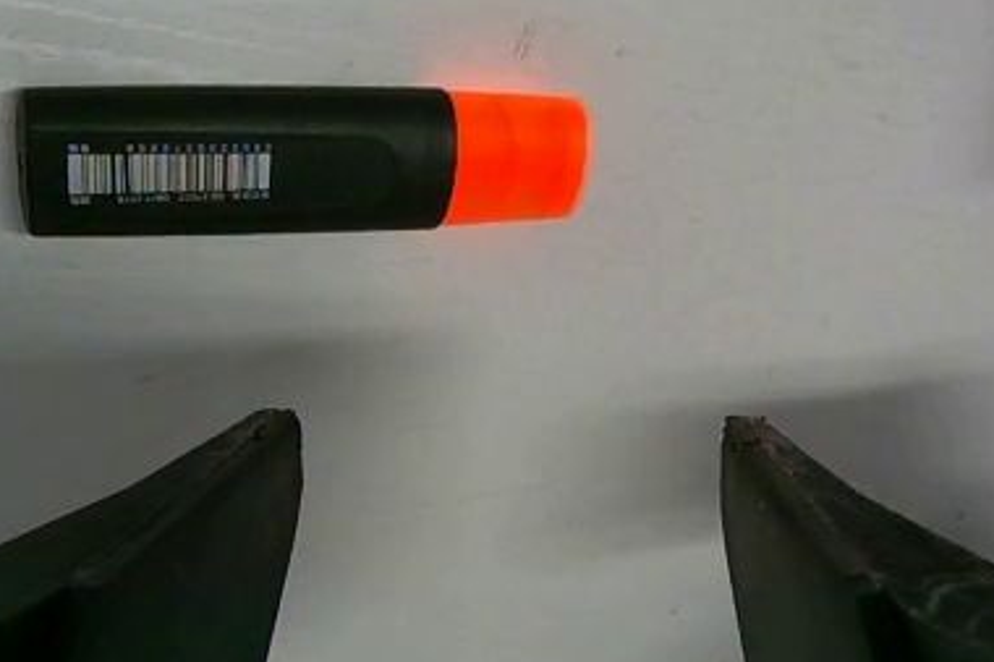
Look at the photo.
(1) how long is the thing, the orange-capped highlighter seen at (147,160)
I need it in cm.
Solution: It's 10.5 centimetres long.
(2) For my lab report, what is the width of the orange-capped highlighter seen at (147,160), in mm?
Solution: It's about 25 millimetres across.
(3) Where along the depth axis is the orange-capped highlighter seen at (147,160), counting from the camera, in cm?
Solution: Approximately 16.5 centimetres.
